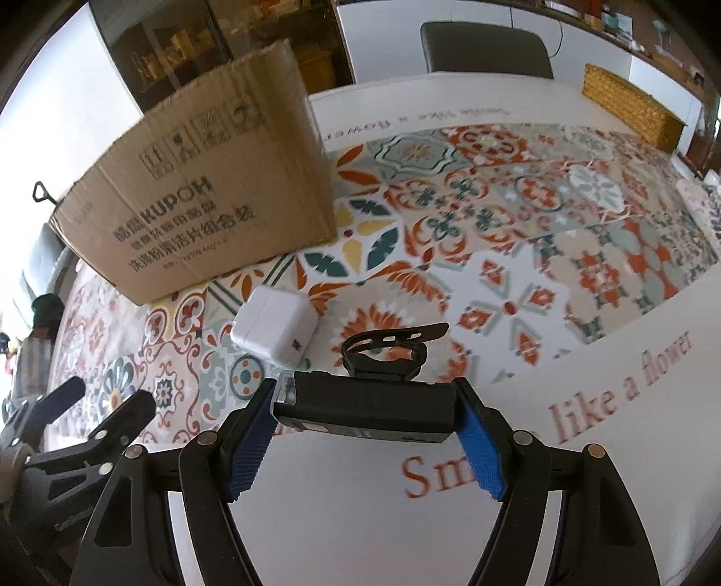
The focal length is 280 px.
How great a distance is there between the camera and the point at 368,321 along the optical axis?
17.8cm

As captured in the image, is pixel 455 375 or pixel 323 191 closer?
pixel 455 375

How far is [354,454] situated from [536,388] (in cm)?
11.2

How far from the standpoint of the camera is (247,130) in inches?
4.69

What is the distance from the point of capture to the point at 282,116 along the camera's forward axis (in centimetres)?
11.9

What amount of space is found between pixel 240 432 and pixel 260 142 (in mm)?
144

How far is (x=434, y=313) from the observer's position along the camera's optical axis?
0.564ft

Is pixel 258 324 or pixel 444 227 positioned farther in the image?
pixel 444 227

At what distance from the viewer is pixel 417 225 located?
0.21m

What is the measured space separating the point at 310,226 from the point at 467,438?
169 mm

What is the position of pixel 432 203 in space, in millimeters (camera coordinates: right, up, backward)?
(58, 91, -218)

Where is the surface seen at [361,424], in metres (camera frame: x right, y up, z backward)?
(-0.001, -0.041, -0.093)

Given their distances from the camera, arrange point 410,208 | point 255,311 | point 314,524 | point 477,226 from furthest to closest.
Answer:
point 410,208 → point 477,226 → point 255,311 → point 314,524

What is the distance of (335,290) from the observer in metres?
0.19

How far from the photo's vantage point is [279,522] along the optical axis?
0.413 ft

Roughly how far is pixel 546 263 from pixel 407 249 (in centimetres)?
10.7

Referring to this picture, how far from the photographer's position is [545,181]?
212 mm

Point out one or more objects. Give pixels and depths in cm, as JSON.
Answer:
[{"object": "white charger", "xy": [275, 327], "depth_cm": 15.5}, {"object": "black bike light", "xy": [365, 413], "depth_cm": 9.4}, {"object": "cardboard box", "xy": [203, 212], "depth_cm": 15.9}, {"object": "tablecloth", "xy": [518, 293], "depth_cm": 16.6}]
